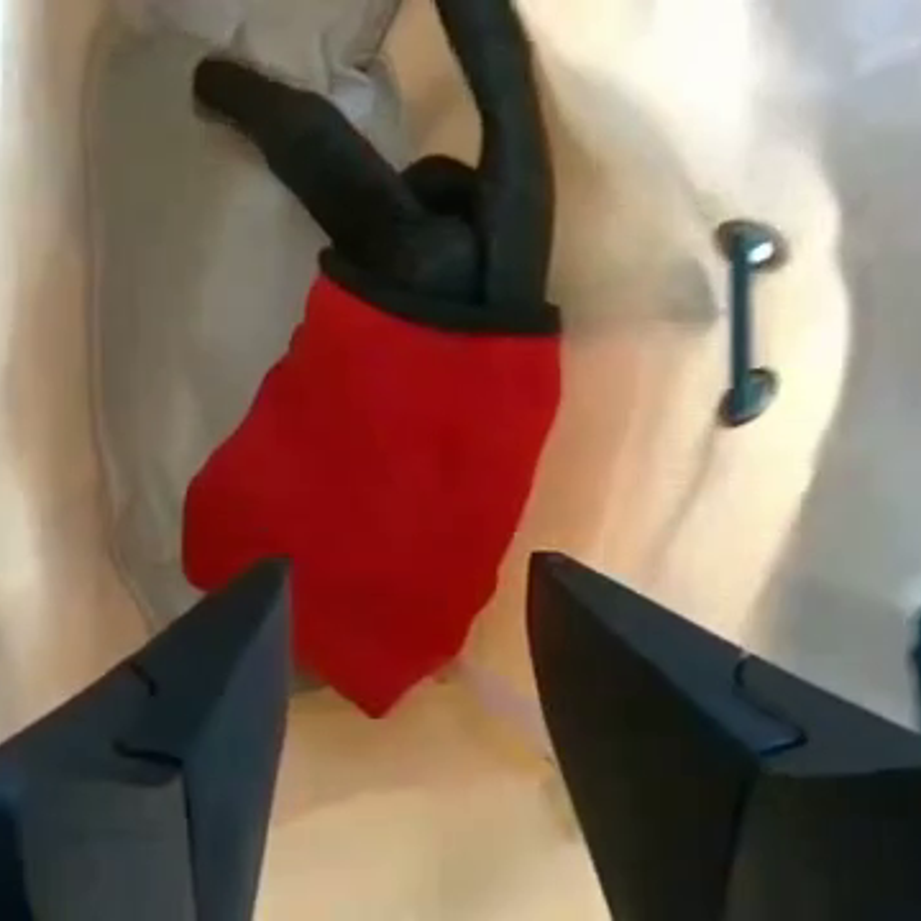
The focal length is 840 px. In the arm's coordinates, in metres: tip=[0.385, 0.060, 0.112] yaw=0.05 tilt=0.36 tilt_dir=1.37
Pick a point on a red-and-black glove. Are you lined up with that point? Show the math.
Red-and-black glove: at (364, 482)
Going straight down, the gripper lands at: (378, 552)
Offset right in the image ~ -0.003 m
Offset up in the image ~ 0.013 m
Image right, in the arm's axes = (cos(yaw), sin(yaw)) = (cos(0.05), sin(0.05)) = (0.999, 0.050)
Image up, in the arm's axes = (-sin(yaw), cos(yaw)) = (-0.050, 0.999)
Move = offset right * image right + offset up * image up = -0.003 * (0.999, 0.050) + 0.013 * (-0.050, 0.999) = (-0.004, 0.013) m
Goal = tip + move = (0.385, 0.060) + (-0.004, 0.013) = (0.381, 0.073) m
Length of the move = sqrt((-0.004)**2 + 0.013**2) = 0.014 m
Lined up (within 0.02 m)? 0.014 < 0.02, so yes
